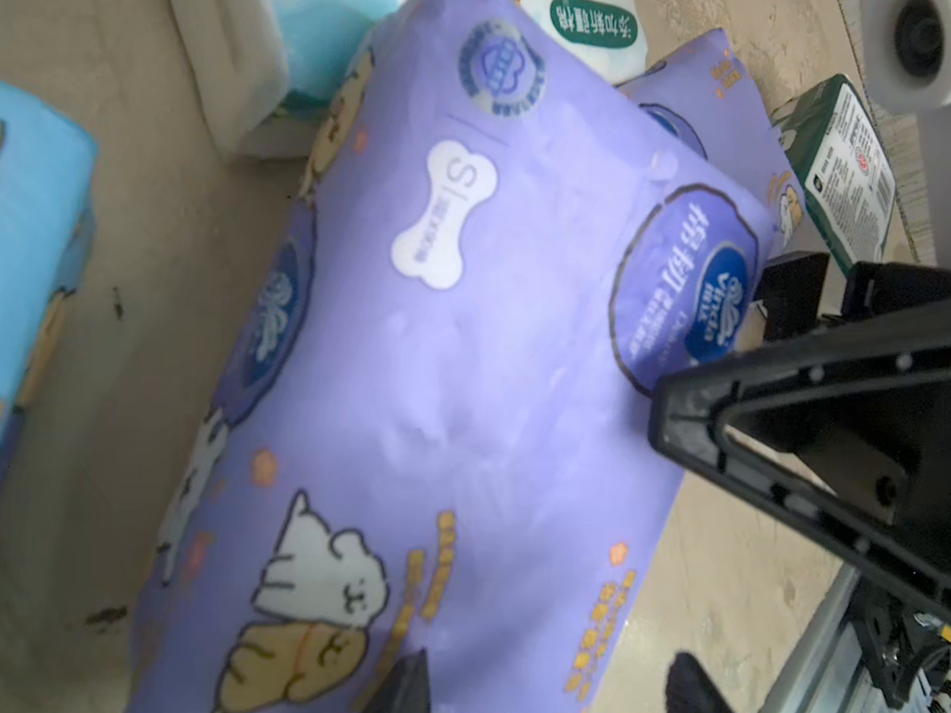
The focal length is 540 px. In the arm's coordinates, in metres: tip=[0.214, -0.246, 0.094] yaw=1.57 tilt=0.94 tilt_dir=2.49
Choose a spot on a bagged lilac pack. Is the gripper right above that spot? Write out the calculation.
Bagged lilac pack: at (427, 489)
Where the gripper would land: (514, 620)
Offset right in the image ≈ -0.022 m
Offset up in the image ≈ 0.024 m
Image right, in the arm's axes = (cos(yaw), sin(yaw)) = (cos(1.57), sin(1.57)) = (0.001, 1.000)
Image up, in the arm's axes = (-sin(yaw), cos(yaw)) = (-1.000, 0.001)
Move = offset right × image right + offset up × image up = -0.022 × (0.001, 1.000) + 0.024 × (-1.000, 0.001) = (-0.024, -0.022) m
Goal = tip + move = (0.214, -0.246) + (-0.024, -0.022) = (0.190, -0.268) m
Length of the move = √((-0.024)² + (-0.022)²) = 0.033 m
Lined up (within 0.02 m)? 0.033 ≥ 0.02, so no
